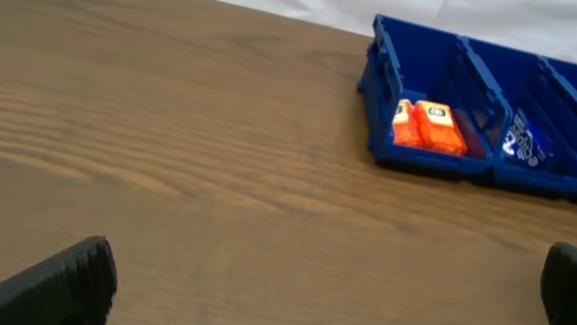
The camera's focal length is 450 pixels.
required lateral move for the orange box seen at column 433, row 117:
Right.
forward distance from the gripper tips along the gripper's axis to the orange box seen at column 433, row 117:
0.304 m.
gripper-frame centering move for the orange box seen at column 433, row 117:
Right by 0.087 m, then down by 0.122 m.
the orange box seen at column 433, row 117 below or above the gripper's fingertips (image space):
Above.
